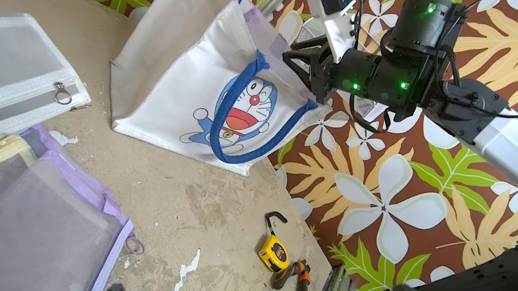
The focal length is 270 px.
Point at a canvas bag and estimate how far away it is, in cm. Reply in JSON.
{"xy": [191, 74], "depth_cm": 36.3}
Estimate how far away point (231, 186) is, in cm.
53.9
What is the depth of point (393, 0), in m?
0.69
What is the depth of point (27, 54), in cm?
28.3
